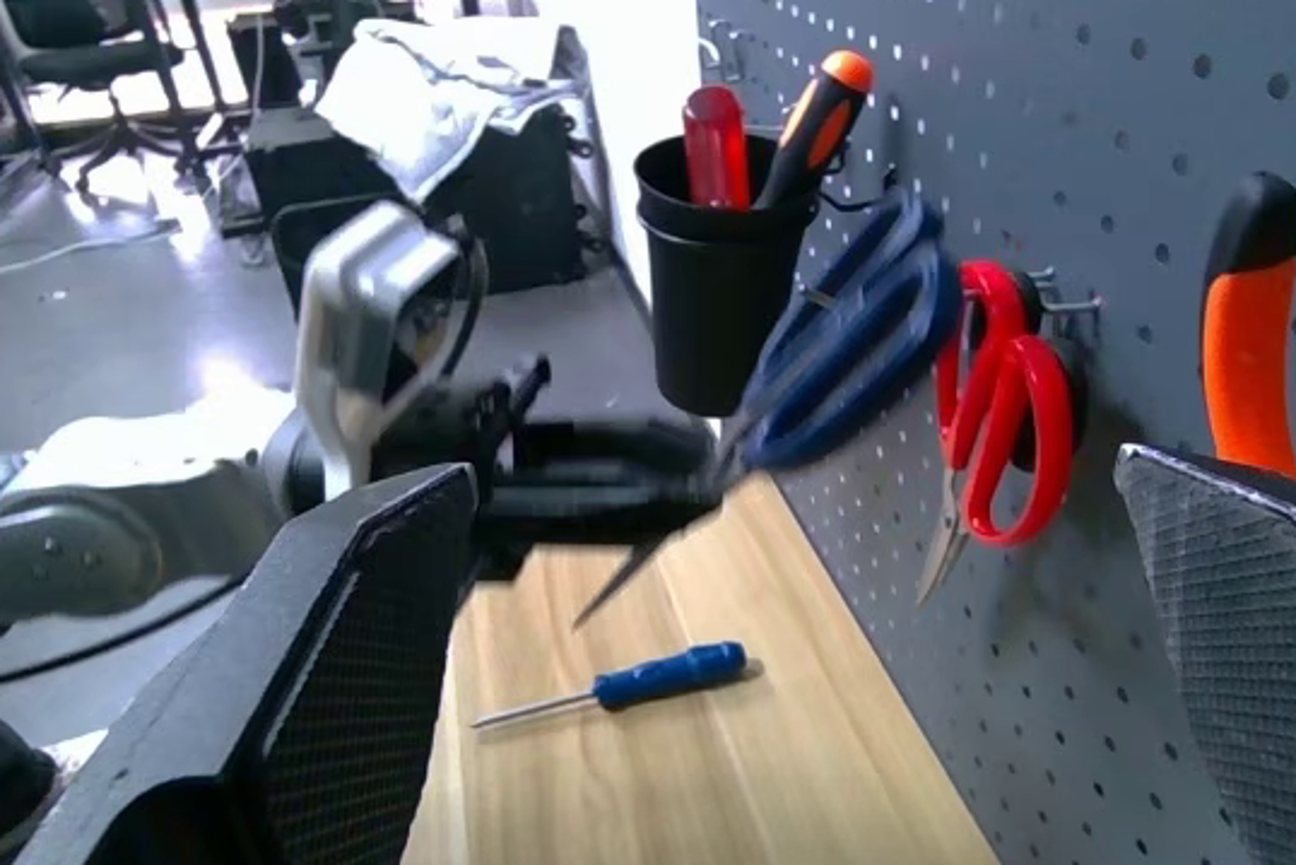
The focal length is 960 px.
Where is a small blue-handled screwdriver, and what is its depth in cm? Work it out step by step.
Pixel: (707, 666)
Edge pixels: (472, 724), (746, 655)
Size in pixels = √((746 - 472)² + (724 - 655)²) = 283 px
Actual size ≈ 15.1 cm
Distance = focal length × actual size / size in pixels = 960 × 15.1 / 283 = 51.2 cm
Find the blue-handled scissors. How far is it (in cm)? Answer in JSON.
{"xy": [856, 336], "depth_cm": 25.8}
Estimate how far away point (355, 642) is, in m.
0.071
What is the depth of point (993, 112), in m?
0.331
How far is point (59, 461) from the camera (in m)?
0.358
